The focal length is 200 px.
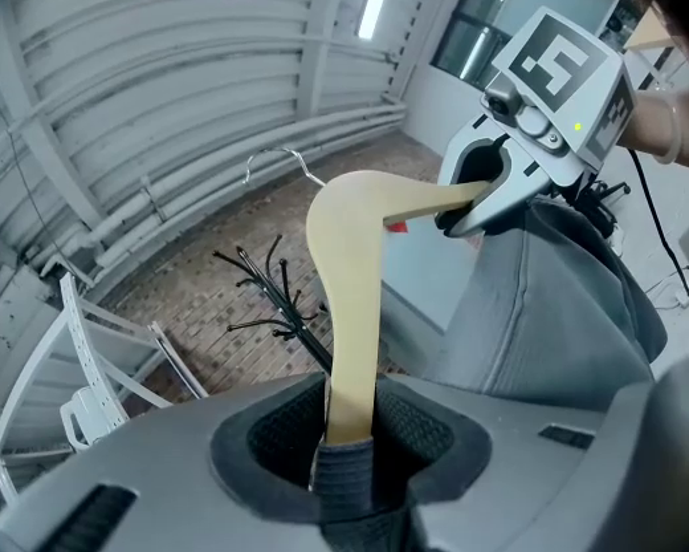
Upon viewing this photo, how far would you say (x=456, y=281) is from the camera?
739 millimetres

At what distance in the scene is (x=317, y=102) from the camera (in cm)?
156.1

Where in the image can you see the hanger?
(349, 299)

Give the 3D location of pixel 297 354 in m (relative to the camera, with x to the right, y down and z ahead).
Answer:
(-0.260, 0.437, 1.047)

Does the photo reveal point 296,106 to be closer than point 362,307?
No

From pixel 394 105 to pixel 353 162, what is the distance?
131.1 cm

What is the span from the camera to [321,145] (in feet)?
5.95

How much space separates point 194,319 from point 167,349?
0.23m

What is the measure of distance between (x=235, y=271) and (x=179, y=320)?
44.9 centimetres

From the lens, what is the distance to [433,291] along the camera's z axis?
0.68m

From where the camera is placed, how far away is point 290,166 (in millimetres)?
1733

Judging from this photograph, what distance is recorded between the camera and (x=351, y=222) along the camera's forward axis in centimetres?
11.1

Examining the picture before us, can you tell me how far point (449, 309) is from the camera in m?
0.66

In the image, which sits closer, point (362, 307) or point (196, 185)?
point (362, 307)

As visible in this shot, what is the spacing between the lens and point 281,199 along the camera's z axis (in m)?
1.56

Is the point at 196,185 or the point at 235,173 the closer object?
the point at 196,185

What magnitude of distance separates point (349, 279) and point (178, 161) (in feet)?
5.98

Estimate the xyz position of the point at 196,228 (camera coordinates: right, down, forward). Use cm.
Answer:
(-107.9, -34.6, 125.1)
